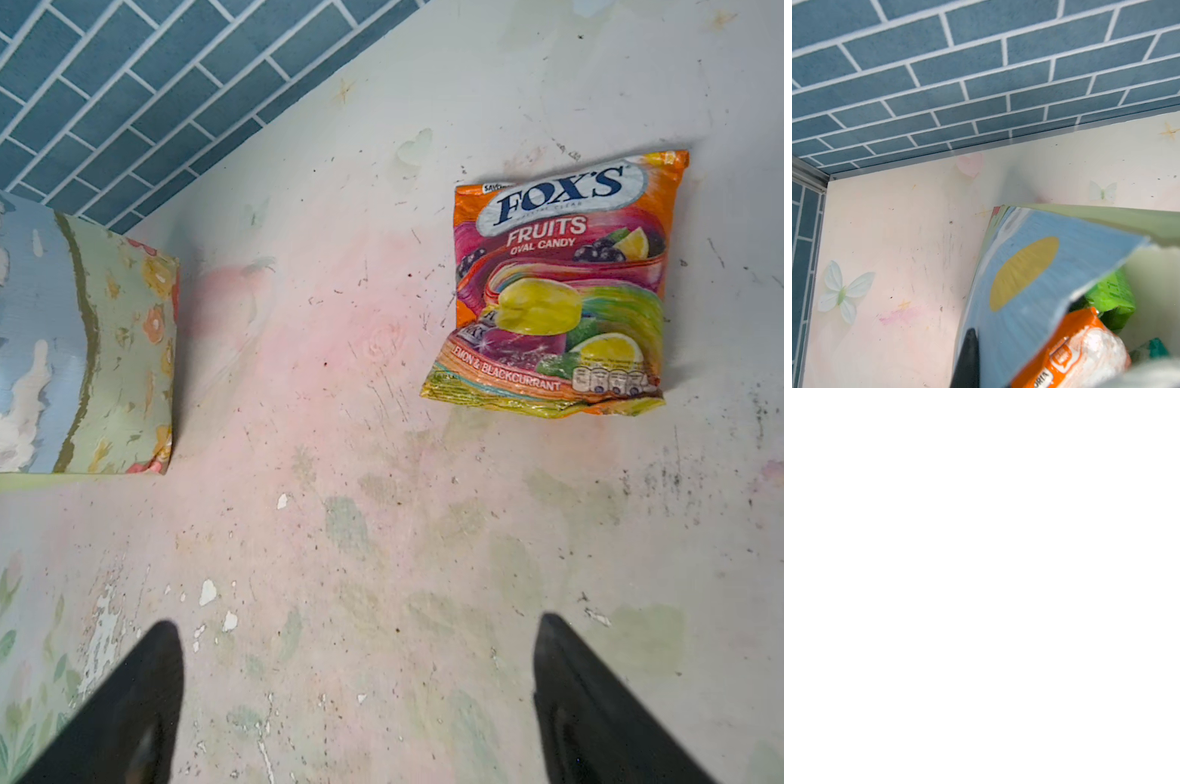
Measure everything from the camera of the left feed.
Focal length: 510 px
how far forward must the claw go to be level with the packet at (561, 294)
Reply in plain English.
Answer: Approx. 0.190 metres.
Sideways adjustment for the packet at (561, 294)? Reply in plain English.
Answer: Roughly 0.115 metres right.
